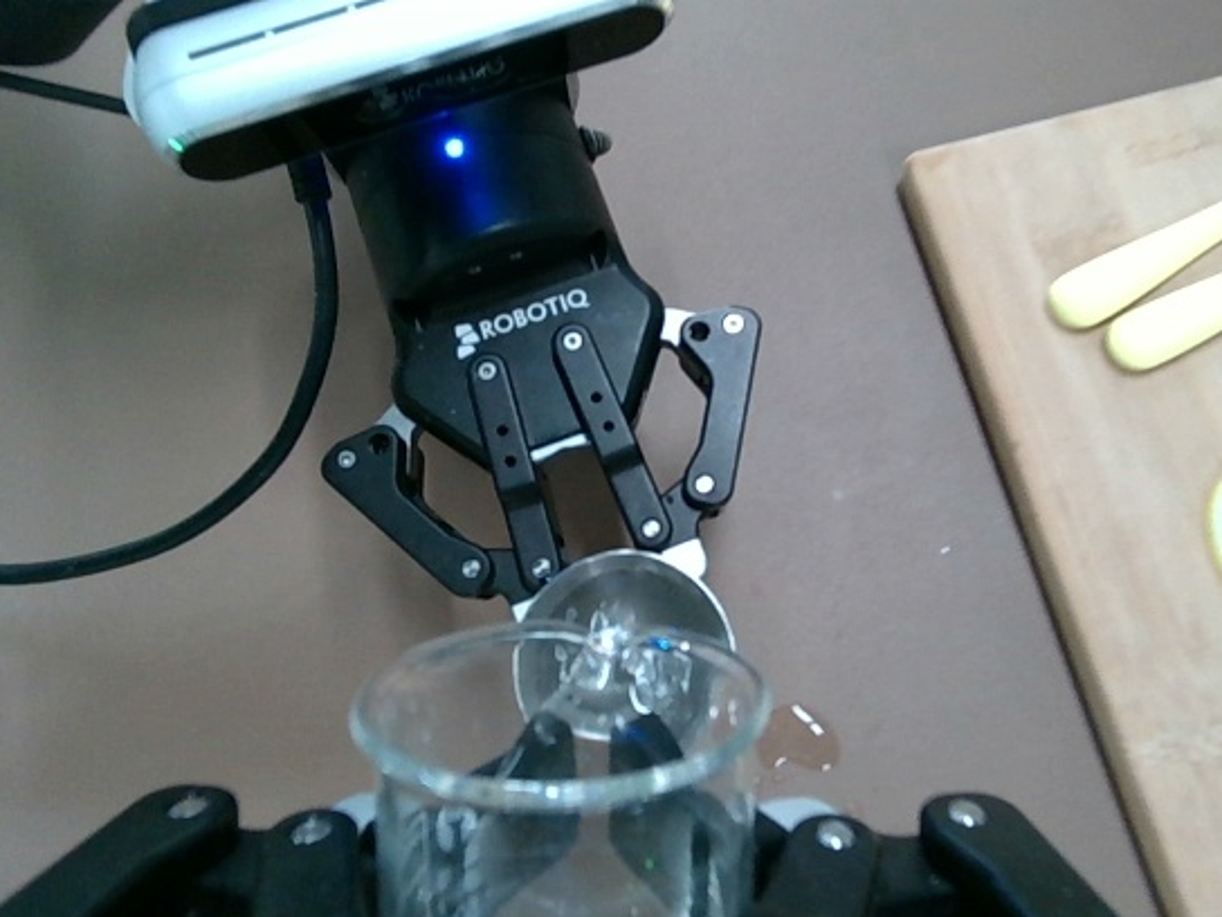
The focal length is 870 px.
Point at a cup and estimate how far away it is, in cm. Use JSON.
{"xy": [567, 814], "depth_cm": 10.0}
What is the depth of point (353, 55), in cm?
16.5
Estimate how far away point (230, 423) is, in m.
0.366
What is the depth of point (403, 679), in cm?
15.4
